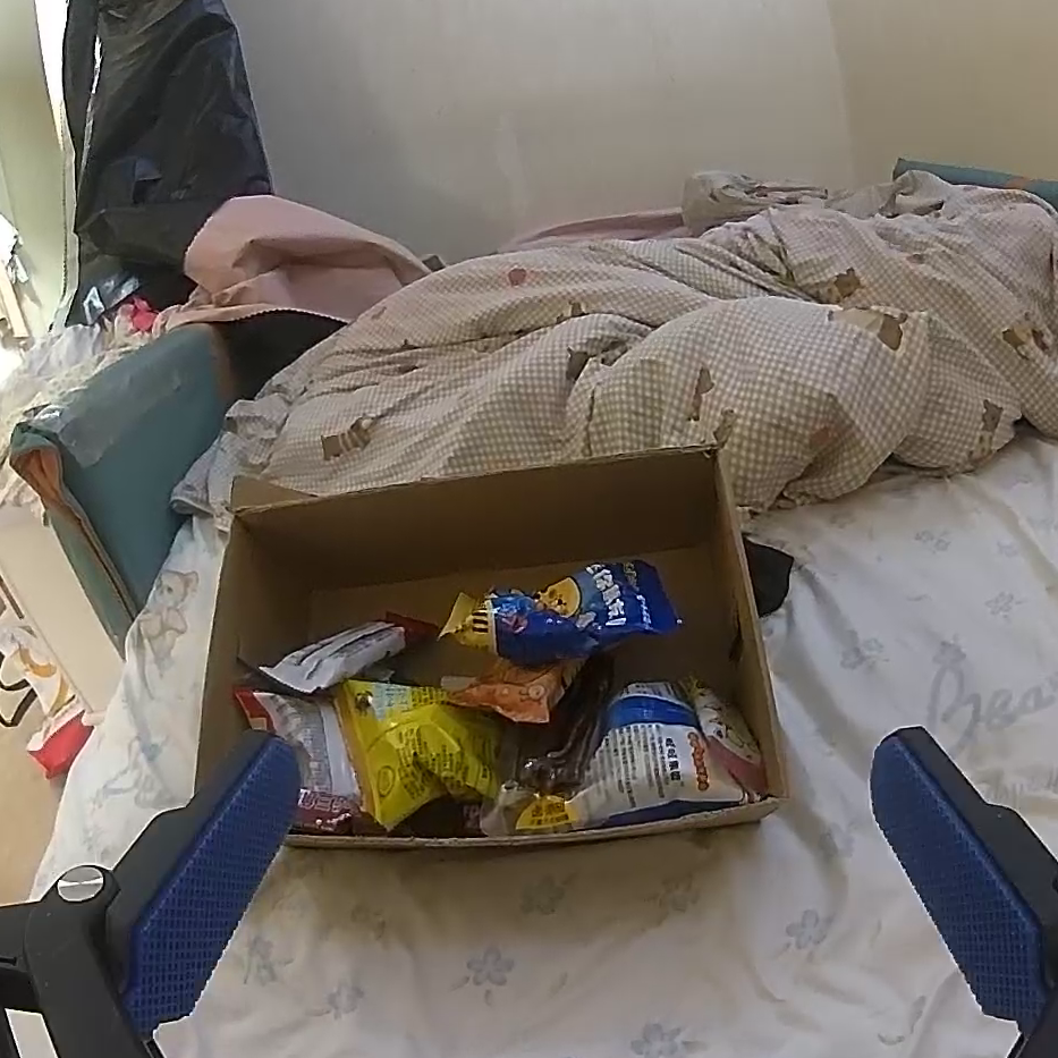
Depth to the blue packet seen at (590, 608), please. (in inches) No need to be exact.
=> 14 inches
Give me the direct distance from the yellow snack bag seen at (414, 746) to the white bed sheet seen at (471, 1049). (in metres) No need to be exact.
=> 0.15 metres
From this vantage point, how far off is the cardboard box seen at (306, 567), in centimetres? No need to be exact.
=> 43 centimetres
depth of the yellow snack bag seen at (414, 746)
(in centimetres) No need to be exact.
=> 32 centimetres
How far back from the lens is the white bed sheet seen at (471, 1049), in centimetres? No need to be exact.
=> 25 centimetres
